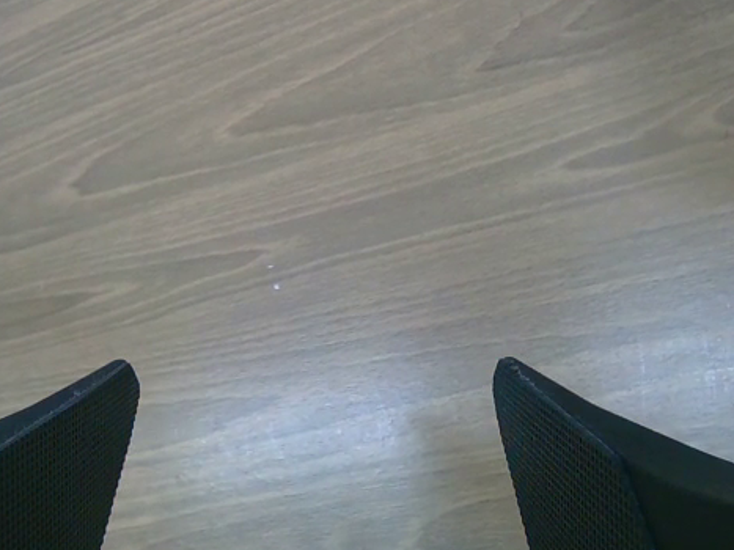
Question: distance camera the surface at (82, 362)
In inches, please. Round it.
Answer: Approximately 13 inches.

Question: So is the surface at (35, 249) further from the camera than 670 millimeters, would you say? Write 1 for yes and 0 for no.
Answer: 0

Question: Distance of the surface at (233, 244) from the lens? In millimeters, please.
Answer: Approximately 310 millimeters.

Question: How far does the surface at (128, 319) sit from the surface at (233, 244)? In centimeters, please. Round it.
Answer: Approximately 7 centimeters.

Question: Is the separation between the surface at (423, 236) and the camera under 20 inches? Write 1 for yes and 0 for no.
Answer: 1

